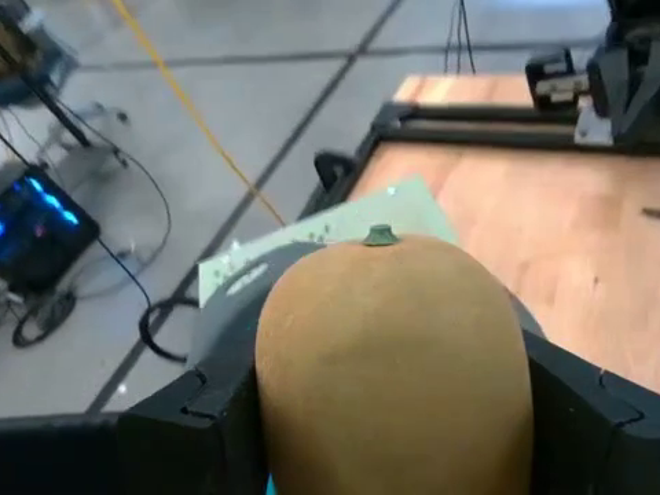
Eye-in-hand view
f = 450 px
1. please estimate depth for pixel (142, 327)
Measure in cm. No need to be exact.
I'd estimate 153 cm.
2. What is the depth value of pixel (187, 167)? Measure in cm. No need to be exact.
I'd say 261 cm.
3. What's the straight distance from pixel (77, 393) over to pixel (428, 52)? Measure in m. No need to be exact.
Around 2.45 m, point to point.
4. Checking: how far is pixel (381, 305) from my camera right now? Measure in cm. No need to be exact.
I'd say 7 cm.
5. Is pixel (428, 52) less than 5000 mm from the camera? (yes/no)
yes
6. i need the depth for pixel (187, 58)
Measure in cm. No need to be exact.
The camera is 376 cm from pixel (187, 58).
